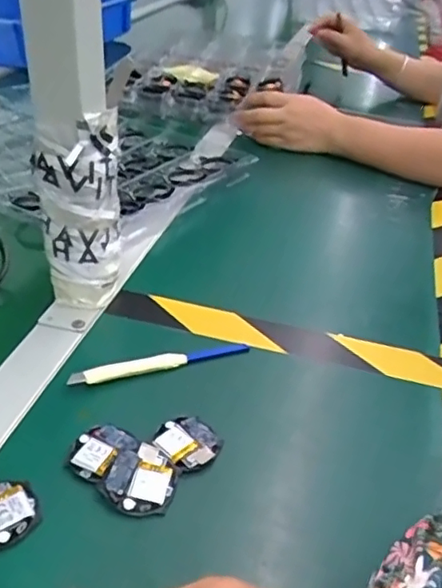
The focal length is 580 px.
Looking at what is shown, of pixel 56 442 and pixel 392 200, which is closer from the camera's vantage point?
pixel 56 442

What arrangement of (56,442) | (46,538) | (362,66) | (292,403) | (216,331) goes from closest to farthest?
(46,538)
(56,442)
(292,403)
(216,331)
(362,66)

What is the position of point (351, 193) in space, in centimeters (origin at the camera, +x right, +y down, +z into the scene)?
(17.2, -13.2, 77.0)

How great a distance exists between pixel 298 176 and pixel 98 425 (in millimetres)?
506

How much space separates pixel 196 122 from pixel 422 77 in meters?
0.519

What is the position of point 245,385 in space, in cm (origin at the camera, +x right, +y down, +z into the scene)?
(1.9, 6.9, 43.8)

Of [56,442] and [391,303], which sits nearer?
[56,442]

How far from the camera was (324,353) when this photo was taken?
0.471 meters

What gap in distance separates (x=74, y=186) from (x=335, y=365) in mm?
241

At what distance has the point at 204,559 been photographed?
318 mm

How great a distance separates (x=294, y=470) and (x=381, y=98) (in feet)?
3.203

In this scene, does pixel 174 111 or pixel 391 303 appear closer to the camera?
pixel 391 303

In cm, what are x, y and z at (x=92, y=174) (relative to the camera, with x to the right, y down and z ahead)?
(-9.3, -8.7, 43.3)

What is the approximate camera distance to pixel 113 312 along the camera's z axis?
0.498 m

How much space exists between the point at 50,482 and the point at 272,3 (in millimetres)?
2718

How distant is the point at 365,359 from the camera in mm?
477

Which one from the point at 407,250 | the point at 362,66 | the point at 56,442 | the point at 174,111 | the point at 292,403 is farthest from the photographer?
the point at 362,66

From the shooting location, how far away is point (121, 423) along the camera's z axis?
389 mm

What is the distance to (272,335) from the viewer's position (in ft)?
1.611

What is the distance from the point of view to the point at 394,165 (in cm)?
83.9

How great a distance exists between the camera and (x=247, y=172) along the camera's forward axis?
2.394 feet

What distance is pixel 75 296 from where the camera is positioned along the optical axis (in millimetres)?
495

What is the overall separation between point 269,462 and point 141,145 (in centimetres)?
54.0
